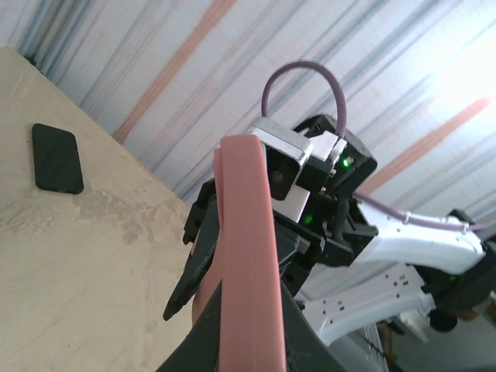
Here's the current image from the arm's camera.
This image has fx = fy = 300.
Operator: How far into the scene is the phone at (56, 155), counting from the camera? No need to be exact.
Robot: 0.54 m
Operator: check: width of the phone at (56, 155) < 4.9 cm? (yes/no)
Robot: no
